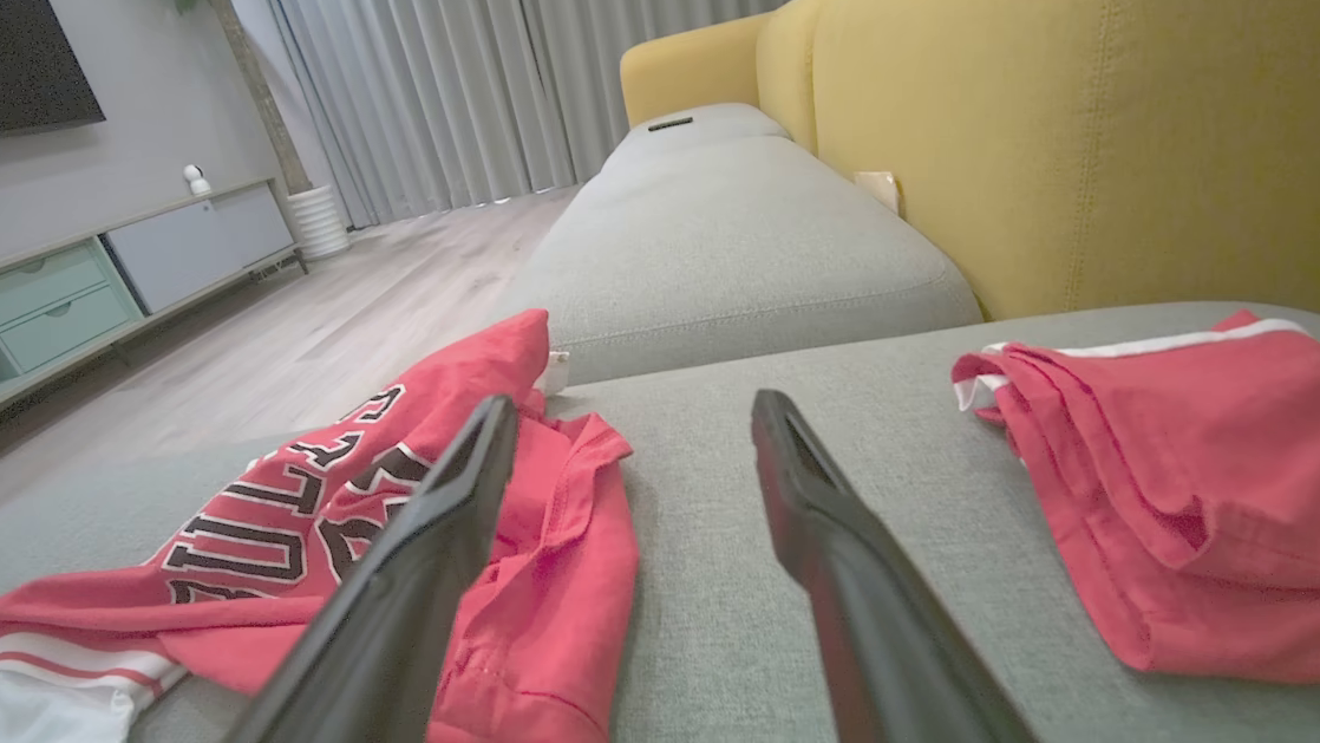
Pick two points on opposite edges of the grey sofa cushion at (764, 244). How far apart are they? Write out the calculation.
True size: about 49.3 cm
Opposite edges: (514, 283), (905, 223)
Size in pixels = sqrt((905 - 514)^2 + (283 - 223)^2) = 396 px
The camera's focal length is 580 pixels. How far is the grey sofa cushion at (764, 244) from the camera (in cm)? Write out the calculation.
Depth = focal length * true size / size in pixels = 580 * 49.3 / 396 = 72.2 cm
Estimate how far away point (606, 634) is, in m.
0.196
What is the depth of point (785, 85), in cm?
169.5
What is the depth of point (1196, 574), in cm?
17.0
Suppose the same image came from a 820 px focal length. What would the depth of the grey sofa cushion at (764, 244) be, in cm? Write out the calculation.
Depth = focal length * true size / size in pixels = 820 * 49.3 / 396 = 102.1 cm
